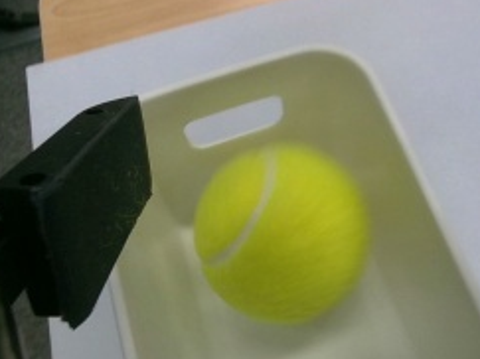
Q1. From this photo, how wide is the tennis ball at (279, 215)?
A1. I'd say 7 centimeters.

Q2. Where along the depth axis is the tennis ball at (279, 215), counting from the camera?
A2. It's roughly 16 centimeters from the lens.

